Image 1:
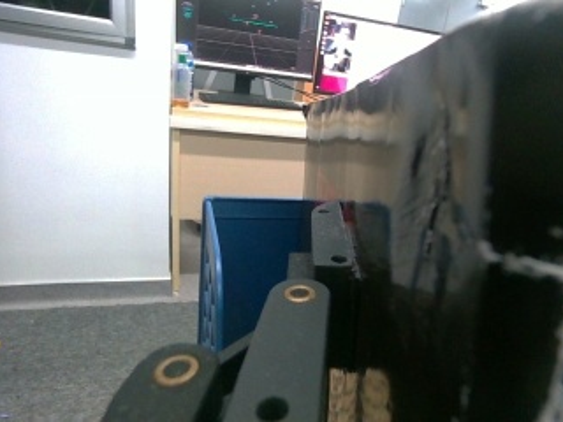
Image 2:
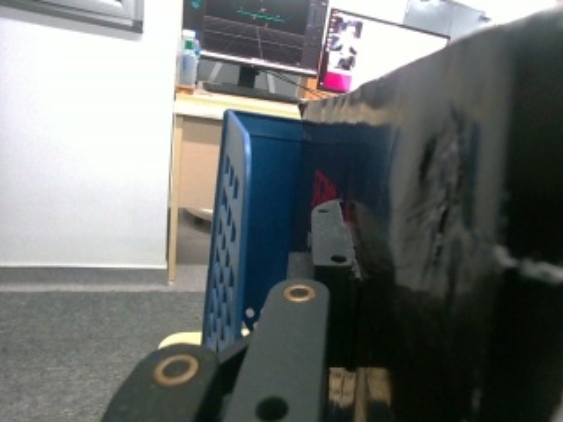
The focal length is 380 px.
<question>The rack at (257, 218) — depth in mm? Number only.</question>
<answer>245</answer>
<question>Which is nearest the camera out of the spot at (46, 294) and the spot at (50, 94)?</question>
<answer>spot at (50, 94)</answer>
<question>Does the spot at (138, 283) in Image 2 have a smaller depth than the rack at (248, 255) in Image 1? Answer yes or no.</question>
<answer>No</answer>
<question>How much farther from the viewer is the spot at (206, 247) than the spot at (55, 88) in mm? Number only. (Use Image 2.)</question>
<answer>669</answer>
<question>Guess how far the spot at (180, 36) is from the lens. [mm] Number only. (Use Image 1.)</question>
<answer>1617</answer>
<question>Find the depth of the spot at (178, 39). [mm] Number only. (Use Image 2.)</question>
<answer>1247</answer>
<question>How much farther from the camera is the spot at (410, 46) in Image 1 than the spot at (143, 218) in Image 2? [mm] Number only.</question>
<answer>318</answer>
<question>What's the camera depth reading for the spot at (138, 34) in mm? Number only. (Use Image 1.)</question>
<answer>1208</answer>
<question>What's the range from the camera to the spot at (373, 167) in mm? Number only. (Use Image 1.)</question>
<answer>86</answer>
